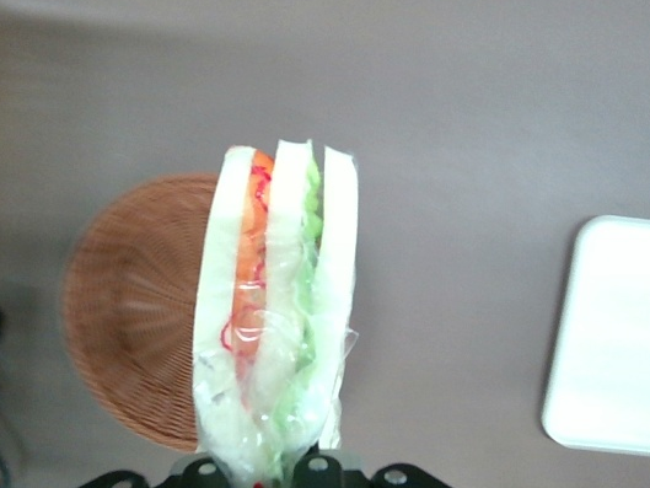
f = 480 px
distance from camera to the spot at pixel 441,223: 51.6cm
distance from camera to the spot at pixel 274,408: 13.4cm
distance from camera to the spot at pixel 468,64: 49.8cm
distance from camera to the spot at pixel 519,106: 50.1cm
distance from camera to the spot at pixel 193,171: 52.0cm
